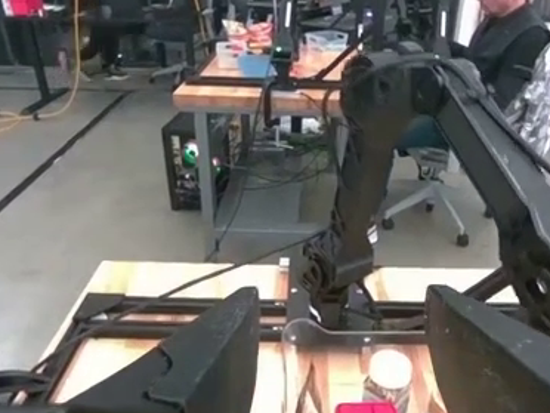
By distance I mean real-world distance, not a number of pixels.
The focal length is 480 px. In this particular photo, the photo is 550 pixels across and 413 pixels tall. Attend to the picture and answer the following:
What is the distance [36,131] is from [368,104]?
412.9cm

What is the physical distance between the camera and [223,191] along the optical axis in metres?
2.621

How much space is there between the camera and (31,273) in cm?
234.3

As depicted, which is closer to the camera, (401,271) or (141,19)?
(401,271)

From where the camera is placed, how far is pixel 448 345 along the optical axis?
89mm

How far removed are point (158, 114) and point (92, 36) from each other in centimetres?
99.5

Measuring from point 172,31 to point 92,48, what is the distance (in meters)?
0.830

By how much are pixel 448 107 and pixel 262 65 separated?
1.847 m

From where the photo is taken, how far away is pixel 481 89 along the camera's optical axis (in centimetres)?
40.9

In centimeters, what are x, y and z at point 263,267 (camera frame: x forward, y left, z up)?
(86.3, 1.8, -11.0)

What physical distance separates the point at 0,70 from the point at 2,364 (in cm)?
415.6

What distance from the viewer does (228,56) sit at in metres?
2.334

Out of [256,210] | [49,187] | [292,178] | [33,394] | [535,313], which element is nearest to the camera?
[535,313]

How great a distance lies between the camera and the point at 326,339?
65.7 cm

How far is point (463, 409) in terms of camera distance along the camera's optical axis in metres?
0.083

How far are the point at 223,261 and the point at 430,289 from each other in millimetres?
2218

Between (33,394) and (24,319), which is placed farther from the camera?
(24,319)

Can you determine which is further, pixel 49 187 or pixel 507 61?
pixel 49 187

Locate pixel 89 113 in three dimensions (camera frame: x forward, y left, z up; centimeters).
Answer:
(440.3, 164.5, 82.6)

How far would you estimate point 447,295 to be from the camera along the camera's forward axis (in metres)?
0.096

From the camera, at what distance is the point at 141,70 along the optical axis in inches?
196.56

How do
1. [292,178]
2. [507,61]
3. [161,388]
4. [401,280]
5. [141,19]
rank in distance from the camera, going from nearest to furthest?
[161,388], [401,280], [507,61], [292,178], [141,19]

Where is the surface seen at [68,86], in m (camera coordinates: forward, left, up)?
(4.909, 2.033, 1.182)
